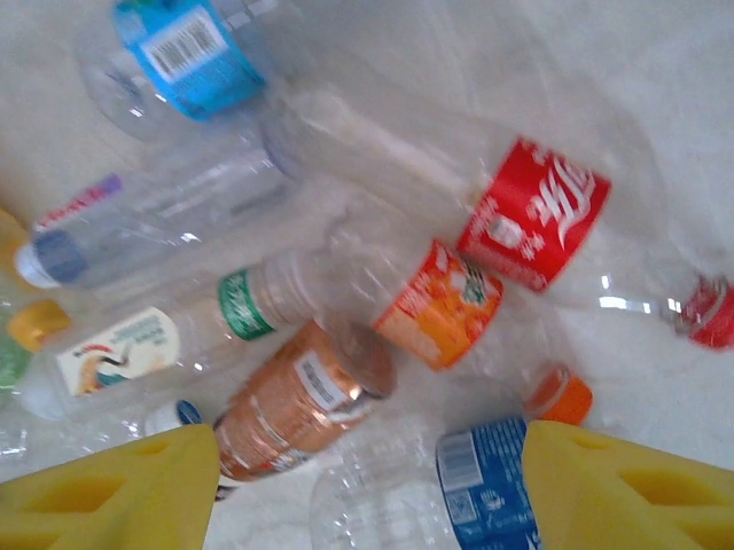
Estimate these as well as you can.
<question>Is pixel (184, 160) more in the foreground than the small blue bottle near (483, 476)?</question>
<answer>no</answer>
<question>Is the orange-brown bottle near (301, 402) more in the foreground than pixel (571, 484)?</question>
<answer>no</answer>
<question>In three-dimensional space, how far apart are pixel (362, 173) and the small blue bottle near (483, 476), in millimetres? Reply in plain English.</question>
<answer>The real-world distance between pixel (362, 173) and the small blue bottle near (483, 476) is approximately 162 millimetres.</answer>
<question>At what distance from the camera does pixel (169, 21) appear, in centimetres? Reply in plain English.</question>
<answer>The estimated depth of pixel (169, 21) from the camera is 21.1 centimetres.</answer>
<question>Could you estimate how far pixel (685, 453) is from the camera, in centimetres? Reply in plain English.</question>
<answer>The camera is separated from pixel (685, 453) by 23.5 centimetres.</answer>
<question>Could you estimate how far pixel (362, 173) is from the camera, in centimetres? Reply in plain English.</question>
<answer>The camera sees pixel (362, 173) at a depth of 24.4 centimetres.</answer>
